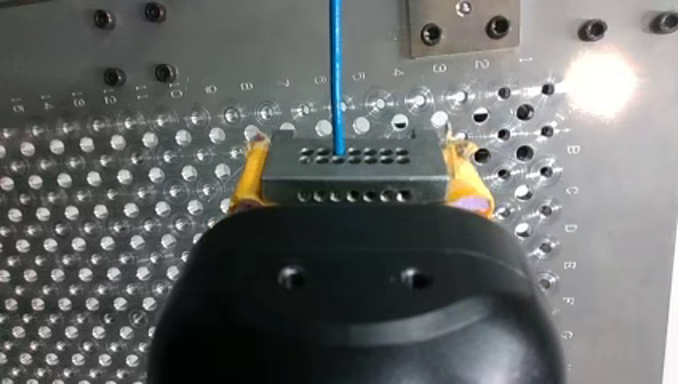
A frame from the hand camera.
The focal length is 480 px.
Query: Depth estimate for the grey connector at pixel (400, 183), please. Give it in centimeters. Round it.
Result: 12
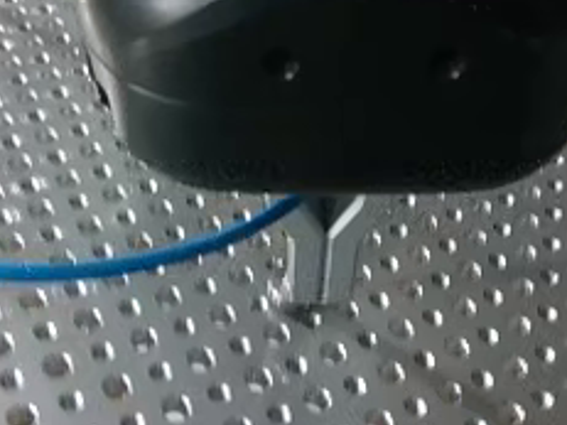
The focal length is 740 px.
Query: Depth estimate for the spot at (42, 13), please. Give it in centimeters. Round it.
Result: 38
